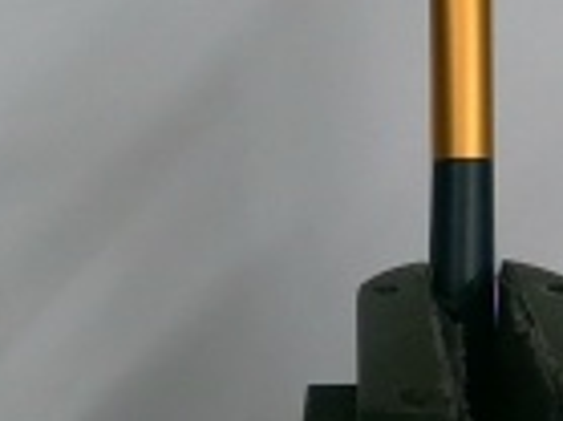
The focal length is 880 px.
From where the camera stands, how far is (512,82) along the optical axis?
0.588 feet

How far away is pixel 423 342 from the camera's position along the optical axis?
83 millimetres

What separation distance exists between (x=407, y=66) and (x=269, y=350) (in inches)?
2.55

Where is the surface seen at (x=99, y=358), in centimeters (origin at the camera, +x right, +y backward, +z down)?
(-3.3, -16.7, 2.8)

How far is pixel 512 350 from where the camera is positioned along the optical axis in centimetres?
8.6

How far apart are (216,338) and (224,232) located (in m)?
0.021

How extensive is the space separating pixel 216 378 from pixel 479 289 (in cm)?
8.4

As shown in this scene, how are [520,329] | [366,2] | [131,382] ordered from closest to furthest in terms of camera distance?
[520,329] → [131,382] → [366,2]

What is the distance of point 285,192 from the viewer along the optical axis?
0.574ft

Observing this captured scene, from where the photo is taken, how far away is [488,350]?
0.093 m

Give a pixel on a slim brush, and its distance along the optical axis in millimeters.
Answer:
(463, 42), 89 millimeters

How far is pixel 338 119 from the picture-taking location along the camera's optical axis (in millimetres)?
179

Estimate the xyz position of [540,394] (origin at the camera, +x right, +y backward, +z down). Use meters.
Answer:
(0.023, -0.076, 0.017)

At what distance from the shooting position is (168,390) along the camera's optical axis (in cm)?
16.4

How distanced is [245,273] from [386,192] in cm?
3.2

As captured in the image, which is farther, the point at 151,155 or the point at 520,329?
the point at 151,155

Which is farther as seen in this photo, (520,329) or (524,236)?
(524,236)

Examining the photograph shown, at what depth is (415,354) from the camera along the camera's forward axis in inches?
3.18
